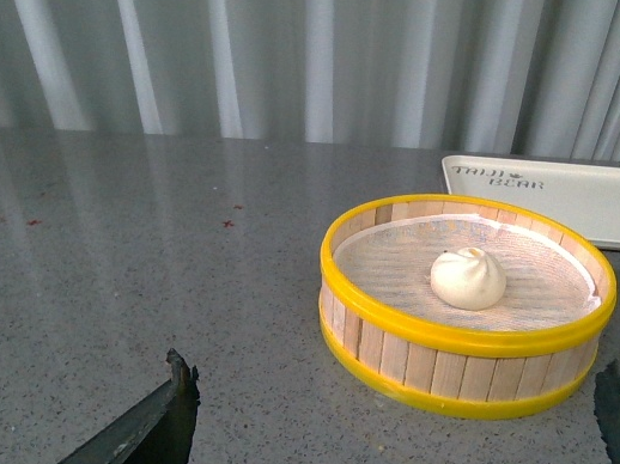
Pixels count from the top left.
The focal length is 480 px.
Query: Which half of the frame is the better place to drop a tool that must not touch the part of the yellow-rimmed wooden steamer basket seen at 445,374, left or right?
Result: left
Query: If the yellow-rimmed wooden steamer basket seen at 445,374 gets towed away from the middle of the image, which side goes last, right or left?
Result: left
